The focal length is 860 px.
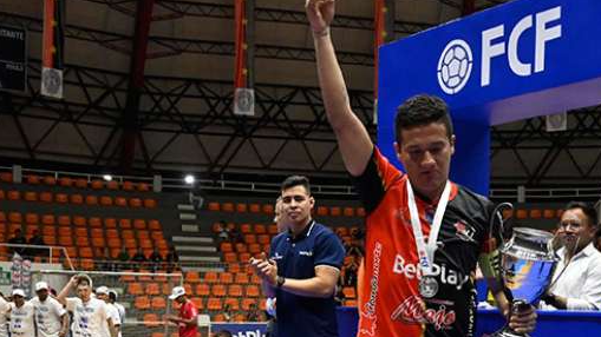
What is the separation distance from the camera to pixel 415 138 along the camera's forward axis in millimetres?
2550

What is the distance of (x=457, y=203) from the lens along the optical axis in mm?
2691

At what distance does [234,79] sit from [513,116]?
67.1 feet

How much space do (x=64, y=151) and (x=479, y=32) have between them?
2222 cm

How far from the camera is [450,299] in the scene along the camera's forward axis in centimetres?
258

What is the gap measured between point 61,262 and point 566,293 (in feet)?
59.4

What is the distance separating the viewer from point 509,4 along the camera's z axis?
530 cm

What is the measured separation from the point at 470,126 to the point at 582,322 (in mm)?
2164

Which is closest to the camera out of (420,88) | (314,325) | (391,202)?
(391,202)

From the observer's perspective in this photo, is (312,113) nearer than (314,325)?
No

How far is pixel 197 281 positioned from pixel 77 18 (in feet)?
28.4

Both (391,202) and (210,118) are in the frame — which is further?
(210,118)

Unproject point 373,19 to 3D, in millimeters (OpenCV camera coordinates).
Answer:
(2169, -4435, 25886)

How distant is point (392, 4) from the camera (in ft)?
81.2

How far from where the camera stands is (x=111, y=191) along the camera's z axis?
86.0ft

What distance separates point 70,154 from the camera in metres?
26.2

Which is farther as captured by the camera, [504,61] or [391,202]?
[504,61]

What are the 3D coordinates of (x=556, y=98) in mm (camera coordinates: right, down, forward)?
(1539, -422, 5278)

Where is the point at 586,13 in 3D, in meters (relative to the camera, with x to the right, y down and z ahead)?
(1.57, -0.86, 4.86)

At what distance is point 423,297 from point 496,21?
3.26 m

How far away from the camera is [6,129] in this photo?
25.2m

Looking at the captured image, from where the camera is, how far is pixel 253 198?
28.8m

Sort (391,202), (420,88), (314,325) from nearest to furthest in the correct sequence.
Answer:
(391,202)
(314,325)
(420,88)
